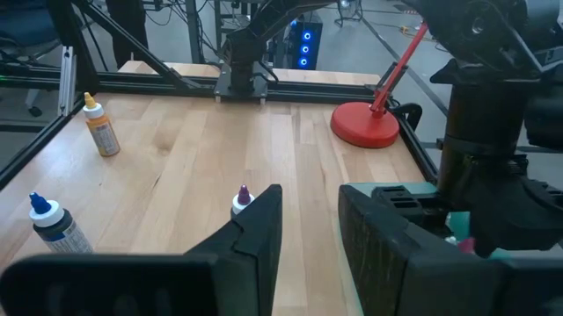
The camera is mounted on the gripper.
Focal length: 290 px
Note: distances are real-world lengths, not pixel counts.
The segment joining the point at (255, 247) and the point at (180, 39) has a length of 302cm.
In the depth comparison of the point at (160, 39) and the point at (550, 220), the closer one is the point at (550, 220).
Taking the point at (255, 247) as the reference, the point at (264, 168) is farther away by 46cm.
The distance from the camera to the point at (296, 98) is 71cm.
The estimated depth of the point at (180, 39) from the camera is 270cm.
